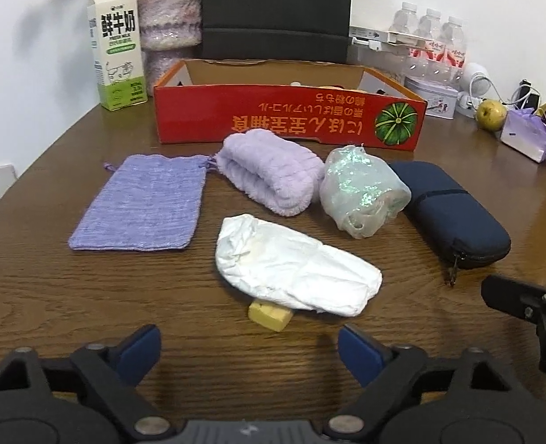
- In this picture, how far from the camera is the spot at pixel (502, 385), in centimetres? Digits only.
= 6.6
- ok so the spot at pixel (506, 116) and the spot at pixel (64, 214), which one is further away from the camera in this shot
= spot at pixel (506, 116)
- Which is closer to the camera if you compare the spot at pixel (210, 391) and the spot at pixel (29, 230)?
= spot at pixel (210, 391)
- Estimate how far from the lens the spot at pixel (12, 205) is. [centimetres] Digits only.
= 26.0
